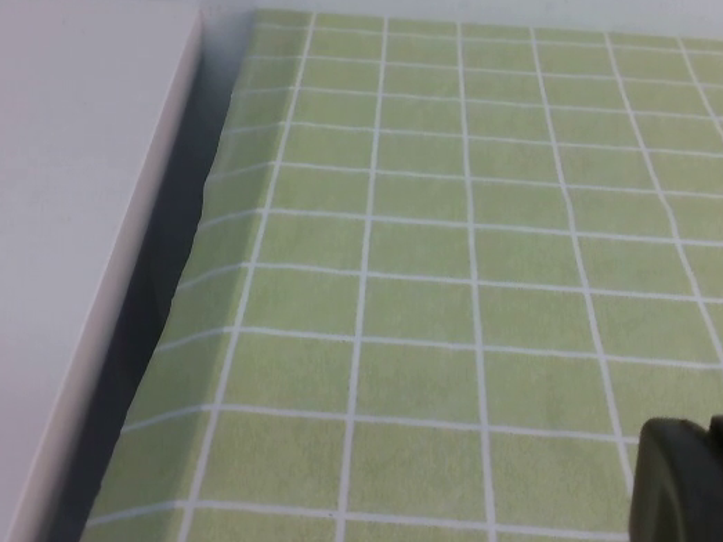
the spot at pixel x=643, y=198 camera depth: 0.430 m.
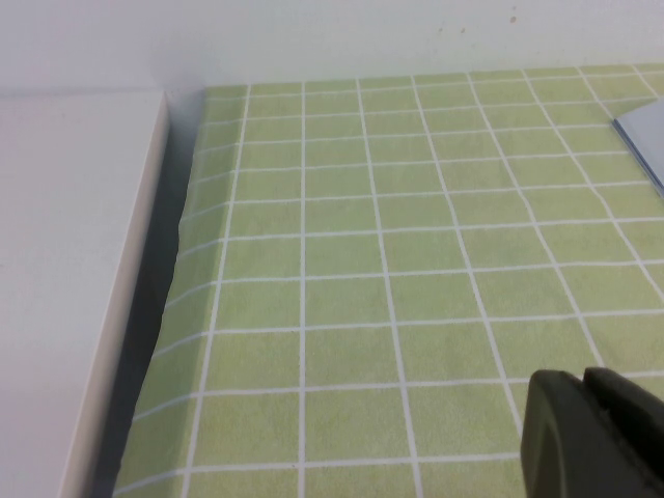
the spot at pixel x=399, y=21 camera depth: 0.553 m.
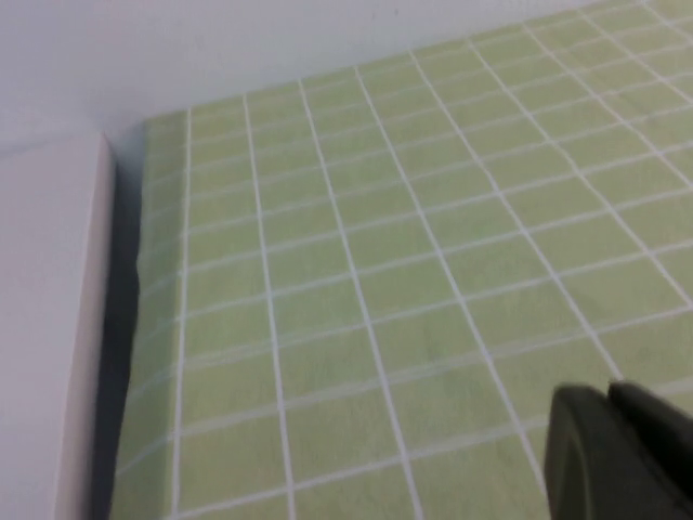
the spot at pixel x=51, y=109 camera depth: 0.562 m.
